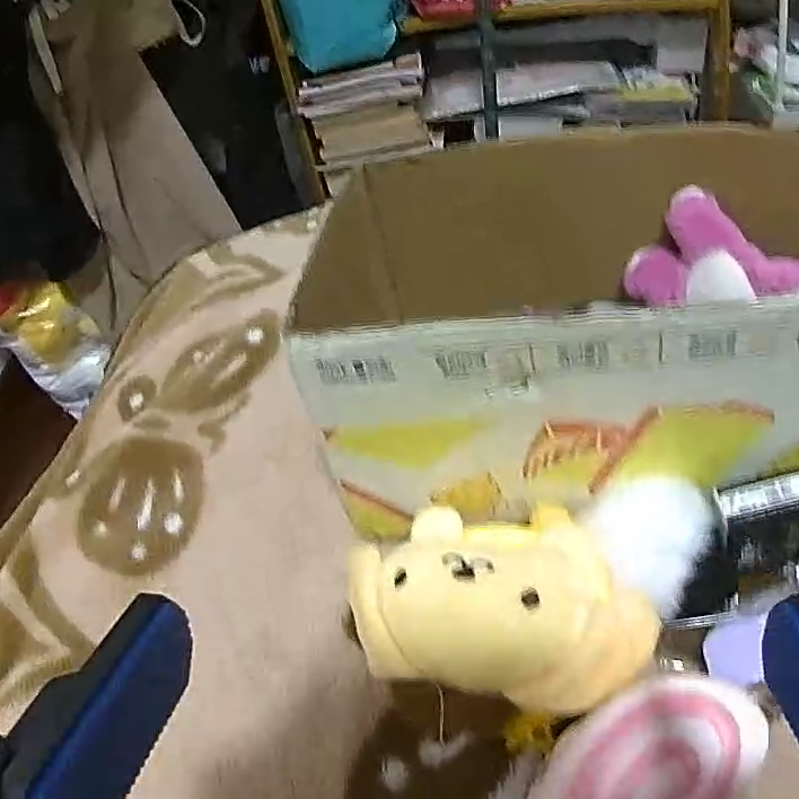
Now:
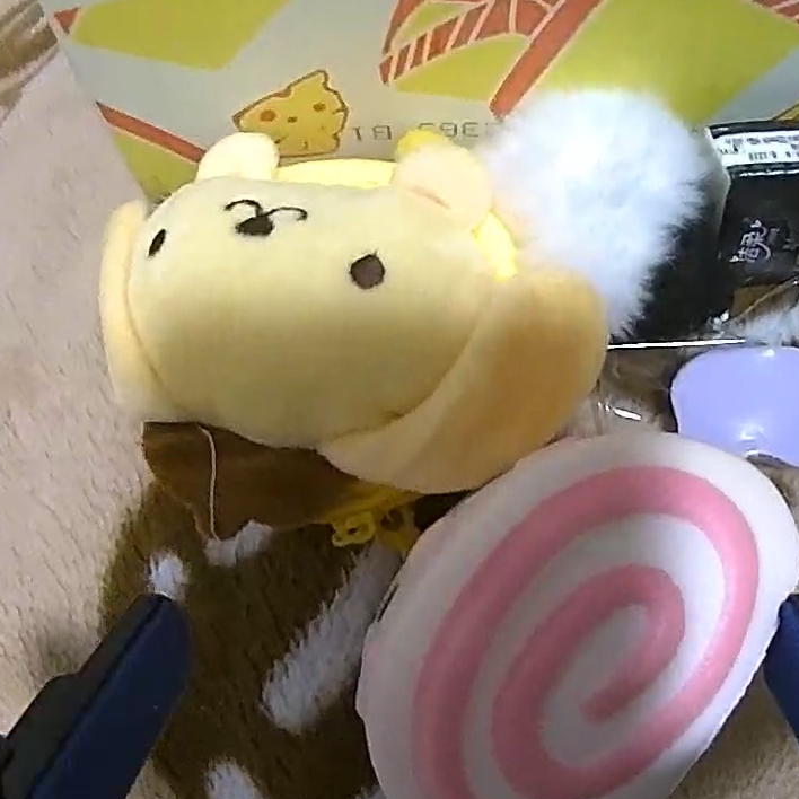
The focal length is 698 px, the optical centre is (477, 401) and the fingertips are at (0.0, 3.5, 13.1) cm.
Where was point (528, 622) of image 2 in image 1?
[619, 769]
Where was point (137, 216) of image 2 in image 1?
[376, 557]
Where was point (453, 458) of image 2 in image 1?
[578, 696]
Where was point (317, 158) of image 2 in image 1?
[485, 523]
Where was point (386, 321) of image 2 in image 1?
[541, 625]
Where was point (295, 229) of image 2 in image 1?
[487, 575]
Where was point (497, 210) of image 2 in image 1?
[597, 560]
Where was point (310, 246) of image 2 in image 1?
[497, 585]
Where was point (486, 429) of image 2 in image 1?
[596, 679]
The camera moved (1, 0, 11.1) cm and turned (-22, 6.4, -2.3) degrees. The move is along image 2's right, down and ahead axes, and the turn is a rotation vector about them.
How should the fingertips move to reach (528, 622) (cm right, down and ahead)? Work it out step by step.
Match in image 1: (619, 769)
Lens distortion: too large to triangulate
Depth ~ 9.4 cm
Right of the camera = (x - centre x) * depth / focal length = (528 - 477) * 9.4 / 698 = 0.7 cm
Down from the camera = (y - centre y) * depth / focal length = (622 - 401) * 9.4 / 698 = 3.0 cm
From the fingertips = (right, down, depth) - fingertips = (0.7, 3.0, 9.4) - (0.0, 3.5, 13.1) = (0.7, -0.5, -3.7) cm
Between the fingers? maybe
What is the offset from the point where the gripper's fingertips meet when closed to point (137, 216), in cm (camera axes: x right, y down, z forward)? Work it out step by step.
Match in image 1: (376, 557)
Lens distortion: too large to triangulate
Depth ~ 14.0 cm
Right of the camera ~ -7.7 cm
Down from the camera ~ -4.2 cm
From the fingertips = (right, down, depth) - fingertips = (-7.7, -4.2, 14.0) - (0.0, 3.5, 13.1) = (-7.7, -7.7, 0.9) cm
Between the fingers? no
